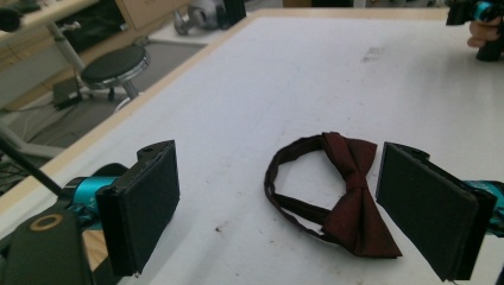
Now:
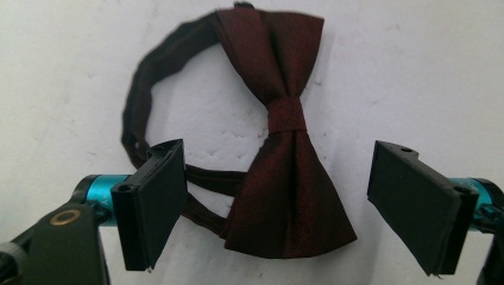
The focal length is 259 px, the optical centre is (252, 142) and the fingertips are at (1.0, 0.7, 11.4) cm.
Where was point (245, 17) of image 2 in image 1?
[337, 137]
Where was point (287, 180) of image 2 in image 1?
[358, 211]
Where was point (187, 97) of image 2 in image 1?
[297, 173]
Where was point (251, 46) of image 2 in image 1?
[340, 149]
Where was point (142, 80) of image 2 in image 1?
[277, 158]
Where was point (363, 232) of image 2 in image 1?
[407, 255]
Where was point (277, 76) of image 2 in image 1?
[353, 163]
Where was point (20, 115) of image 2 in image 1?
[201, 170]
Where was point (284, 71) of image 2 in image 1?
[356, 162]
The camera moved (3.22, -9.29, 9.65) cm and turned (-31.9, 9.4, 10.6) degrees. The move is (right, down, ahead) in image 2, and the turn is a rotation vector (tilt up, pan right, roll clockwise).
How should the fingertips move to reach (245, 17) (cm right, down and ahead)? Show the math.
In image 1: (337, 137)
Lens distortion: small
Corrected for the turn = (337, 137) rotated by (31.9, -9.4, -10.6) degrees = (286, -37)
Disparity in y = -37 - 17 = -54 px
Pixels from centre = -37 - 142 = -179 px
Depth = (focal length * move down - pixels from centre * move ahead) / disparity = (259 * (-9.29) - (-179) * 9.65) / (-54) = (-2406.11 - (-1727.35)) / (-54) = -678.76 / (-54) = 12.6 cm
Right of the camera = (x - centre x) * depth / focal length = (245 - 252) * 12.6 / 259 = -0.3 cm
Down from the camera = (y - centre y) * depth / focal length = (17 - 142) * 12.6 / 259 = -6.1 cm
Offset = (right, down, depth) - fingertips = (-0.3, -6.1, 12.6) - (1.0, 0.7, 11.4) = (-1.3, -6.8, 1.2) cm
Would the fingertips close on that exact spot? no
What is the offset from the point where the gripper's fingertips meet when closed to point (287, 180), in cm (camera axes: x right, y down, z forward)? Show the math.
In image 1: (358, 211)
Lens distortion: small
Corrected for the turn = (358, 211) rotated by (31.9, -9.4, -10.6) degrees = (310, 47)
Disparity in y = 47 - 180 = -133 px
Pixels from centre = 47 - 142 = -95 px
Depth = (focal length * move down - pixels from centre * move ahead) / disparity = (259 * (-9.29) - (-95) * 9.65) / (-133) = (-2406.11 - (-916.75)) / (-133) = -1489.36 / (-133) = 11.2 cm
Right of the camera = (x - centre x) * depth / focal length = (287 - 252) * 11.2 / 259 = 1.5 cm
Down from the camera = (y - centre y) * depth / focal length = (180 - 142) * 11.2 / 259 = 1.6 cm
Offset = (right, down, depth) - fingertips = (1.5, 1.6, 11.2) - (1.0, 0.7, 11.4) = (0.5, 0.9, -0.2) cm
Would the fingertips close on that exact spot? yes
